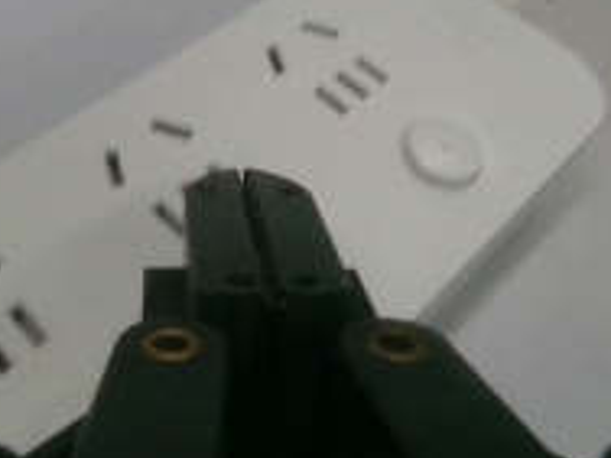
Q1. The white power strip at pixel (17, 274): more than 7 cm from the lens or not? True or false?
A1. true

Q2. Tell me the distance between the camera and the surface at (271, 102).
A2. 13.5 cm

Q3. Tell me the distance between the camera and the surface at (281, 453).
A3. 8.1 cm

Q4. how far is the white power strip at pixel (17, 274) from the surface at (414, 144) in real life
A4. 7.4 cm

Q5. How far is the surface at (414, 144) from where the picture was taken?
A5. 13.5 cm

